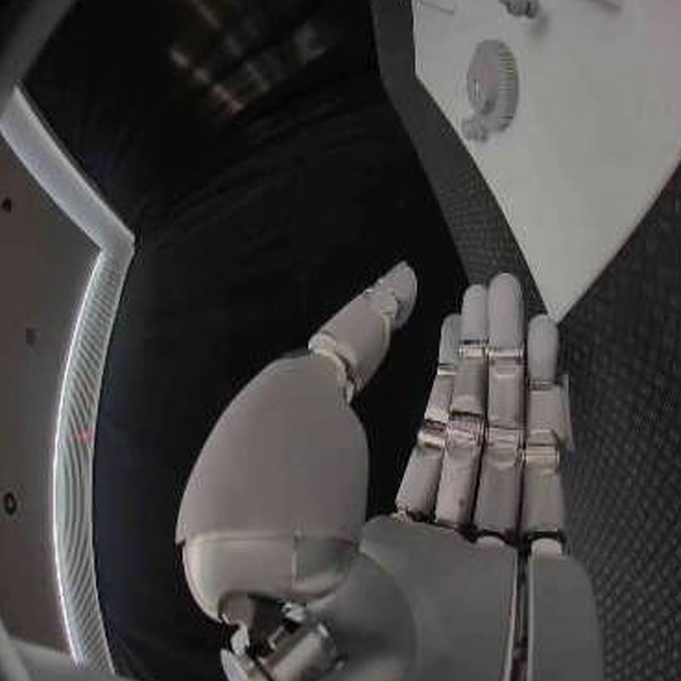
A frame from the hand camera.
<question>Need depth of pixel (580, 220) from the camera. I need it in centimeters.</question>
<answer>Approximately 10.3 cm.</answer>
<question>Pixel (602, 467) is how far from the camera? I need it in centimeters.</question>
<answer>I'd estimate 10.1 cm.</answer>
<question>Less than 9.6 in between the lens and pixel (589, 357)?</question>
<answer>Yep</answer>
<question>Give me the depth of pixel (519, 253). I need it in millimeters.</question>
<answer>Approximately 187 mm.</answer>
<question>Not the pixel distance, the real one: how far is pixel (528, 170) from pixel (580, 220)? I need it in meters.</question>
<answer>Estimated: 0.059 m.</answer>
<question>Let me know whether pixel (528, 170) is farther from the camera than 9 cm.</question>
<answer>Yep</answer>
